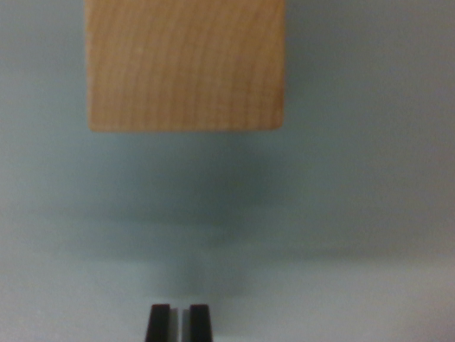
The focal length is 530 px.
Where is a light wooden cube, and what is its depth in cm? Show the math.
Pixel: (184, 5)
Edges: (86, 30), (284, 30)
Size in the image = 284 - 86 = 198 px
True size ~ 4.3 cm
Depth = focal length * true size / size in the image = 530 * 4.3 / 198 = 11.5 cm
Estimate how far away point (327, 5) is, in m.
0.158
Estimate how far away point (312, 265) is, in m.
0.162
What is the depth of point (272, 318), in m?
0.163
